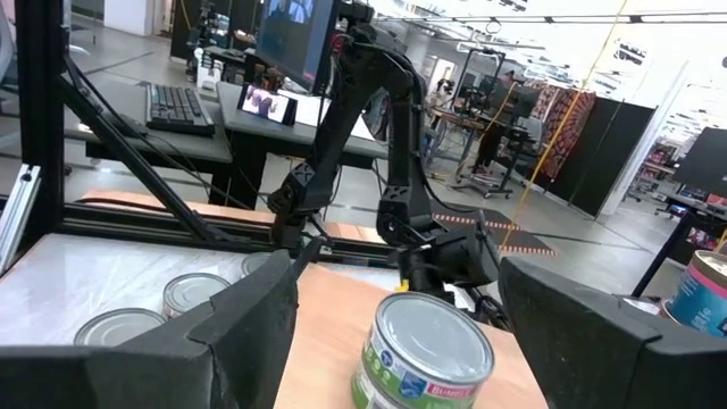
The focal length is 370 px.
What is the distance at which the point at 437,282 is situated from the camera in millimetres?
481

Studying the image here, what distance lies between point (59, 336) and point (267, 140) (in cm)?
59.8

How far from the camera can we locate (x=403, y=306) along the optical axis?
0.797 ft

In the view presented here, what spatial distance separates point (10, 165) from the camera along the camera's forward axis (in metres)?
2.119

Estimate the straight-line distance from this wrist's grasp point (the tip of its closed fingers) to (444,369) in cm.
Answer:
13.7

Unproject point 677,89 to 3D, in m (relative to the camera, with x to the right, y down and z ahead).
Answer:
(3.421, -1.297, 4.023)

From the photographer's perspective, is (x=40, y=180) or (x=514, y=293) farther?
(x=40, y=180)

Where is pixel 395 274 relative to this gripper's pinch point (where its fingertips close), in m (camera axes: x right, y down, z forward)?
(0.043, 0.116, 0.618)

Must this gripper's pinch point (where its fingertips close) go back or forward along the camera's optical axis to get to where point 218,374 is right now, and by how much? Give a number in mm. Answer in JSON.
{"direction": "back", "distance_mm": 47}

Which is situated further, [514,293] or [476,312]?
[476,312]

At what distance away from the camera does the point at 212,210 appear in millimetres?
735

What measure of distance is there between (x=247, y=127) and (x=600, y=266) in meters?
3.647

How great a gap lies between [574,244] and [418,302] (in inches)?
164.96

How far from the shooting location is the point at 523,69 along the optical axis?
15.842 feet

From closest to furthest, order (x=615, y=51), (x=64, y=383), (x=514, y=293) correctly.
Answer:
(x=64, y=383)
(x=514, y=293)
(x=615, y=51)

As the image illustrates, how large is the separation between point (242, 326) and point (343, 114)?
506 millimetres

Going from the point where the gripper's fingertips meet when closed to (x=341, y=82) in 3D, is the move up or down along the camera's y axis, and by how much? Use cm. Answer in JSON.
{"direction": "up", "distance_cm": 19.9}

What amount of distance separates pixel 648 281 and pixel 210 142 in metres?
3.401

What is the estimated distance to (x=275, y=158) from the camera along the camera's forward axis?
1.029 m

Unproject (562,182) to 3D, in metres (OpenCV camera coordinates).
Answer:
(2.750, -0.338, 5.177)

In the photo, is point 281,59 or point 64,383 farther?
point 281,59

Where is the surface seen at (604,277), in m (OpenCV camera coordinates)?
(2.085, 0.632, 3.215)

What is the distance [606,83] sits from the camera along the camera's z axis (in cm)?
448.3

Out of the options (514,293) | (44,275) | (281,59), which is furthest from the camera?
(281,59)

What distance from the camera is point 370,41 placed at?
1.664 ft

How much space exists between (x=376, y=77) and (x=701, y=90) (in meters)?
5.034

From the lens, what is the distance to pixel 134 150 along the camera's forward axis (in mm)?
546
